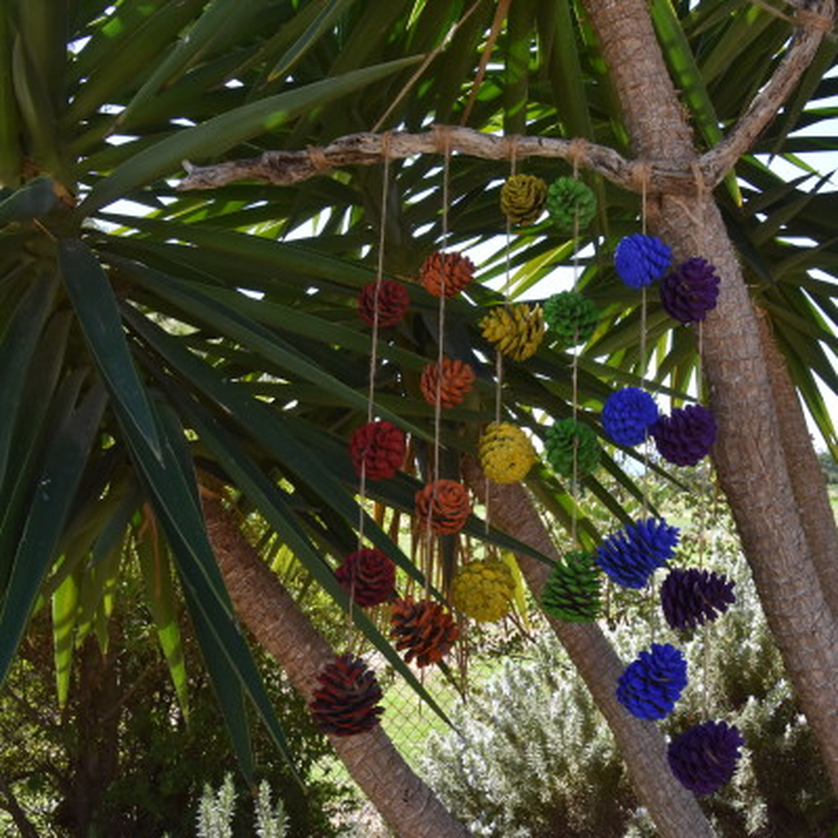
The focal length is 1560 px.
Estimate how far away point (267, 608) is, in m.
1.994
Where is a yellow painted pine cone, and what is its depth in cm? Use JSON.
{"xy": [514, 329], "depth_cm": 155.6}
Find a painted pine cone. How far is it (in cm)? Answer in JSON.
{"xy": [346, 698], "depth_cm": 145.5}
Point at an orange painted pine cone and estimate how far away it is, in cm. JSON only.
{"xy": [422, 629], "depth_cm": 145.6}
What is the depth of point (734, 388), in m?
1.613
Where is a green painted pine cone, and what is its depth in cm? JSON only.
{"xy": [572, 589], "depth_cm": 147.0}
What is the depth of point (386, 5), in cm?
182.0
